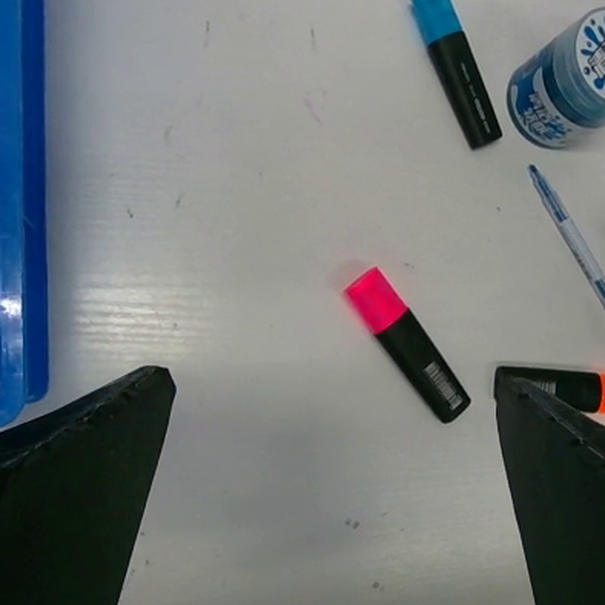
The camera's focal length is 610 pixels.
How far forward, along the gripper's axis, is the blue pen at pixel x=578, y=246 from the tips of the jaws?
around 225 mm
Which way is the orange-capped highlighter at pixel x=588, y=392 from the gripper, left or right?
right
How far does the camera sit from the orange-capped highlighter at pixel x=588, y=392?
around 397 mm
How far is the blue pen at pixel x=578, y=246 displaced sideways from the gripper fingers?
160 mm right
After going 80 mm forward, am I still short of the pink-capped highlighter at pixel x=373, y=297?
yes
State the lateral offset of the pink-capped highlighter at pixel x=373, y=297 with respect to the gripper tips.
16 mm right
